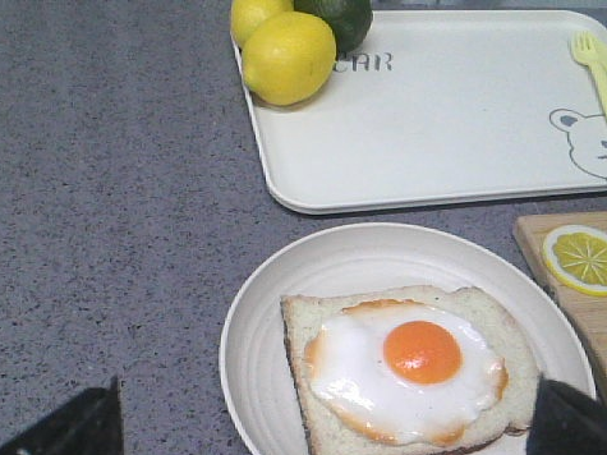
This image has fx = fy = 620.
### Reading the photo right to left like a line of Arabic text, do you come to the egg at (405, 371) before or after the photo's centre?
Before.

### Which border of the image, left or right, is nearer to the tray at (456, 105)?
Right.

